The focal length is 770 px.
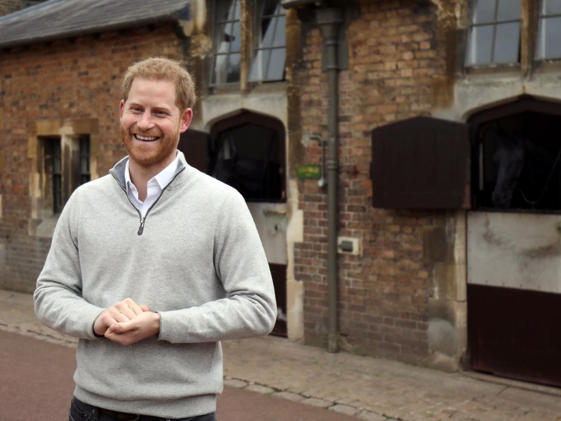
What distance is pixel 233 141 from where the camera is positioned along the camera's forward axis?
992cm

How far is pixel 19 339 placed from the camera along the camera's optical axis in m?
9.27

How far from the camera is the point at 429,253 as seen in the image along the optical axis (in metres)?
7.84

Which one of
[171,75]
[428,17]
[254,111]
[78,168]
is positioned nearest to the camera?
[171,75]

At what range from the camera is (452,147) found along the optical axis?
7496 millimetres

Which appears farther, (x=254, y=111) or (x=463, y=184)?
(x=254, y=111)

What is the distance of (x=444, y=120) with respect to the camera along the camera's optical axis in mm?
7535

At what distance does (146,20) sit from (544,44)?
206 inches

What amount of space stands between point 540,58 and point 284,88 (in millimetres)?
3136

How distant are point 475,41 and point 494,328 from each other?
2832 mm

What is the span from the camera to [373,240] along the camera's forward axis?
828 cm

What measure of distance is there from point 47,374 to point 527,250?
480 centimetres

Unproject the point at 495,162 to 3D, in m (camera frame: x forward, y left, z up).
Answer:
(7.55, -2.12, 0.47)

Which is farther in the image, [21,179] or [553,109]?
[21,179]

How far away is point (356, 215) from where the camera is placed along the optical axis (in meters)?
8.45

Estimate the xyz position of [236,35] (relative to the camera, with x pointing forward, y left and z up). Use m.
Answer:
(9.79, 0.56, 2.23)

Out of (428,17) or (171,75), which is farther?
(428,17)

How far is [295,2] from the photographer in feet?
27.6

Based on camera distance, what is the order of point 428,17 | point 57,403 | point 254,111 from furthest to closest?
point 254,111 > point 428,17 > point 57,403

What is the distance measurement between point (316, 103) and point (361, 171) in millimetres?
974

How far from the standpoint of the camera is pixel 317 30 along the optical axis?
870 cm

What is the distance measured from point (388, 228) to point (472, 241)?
3.06 feet

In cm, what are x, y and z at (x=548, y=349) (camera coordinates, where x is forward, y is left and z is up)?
(712, -249, -129)
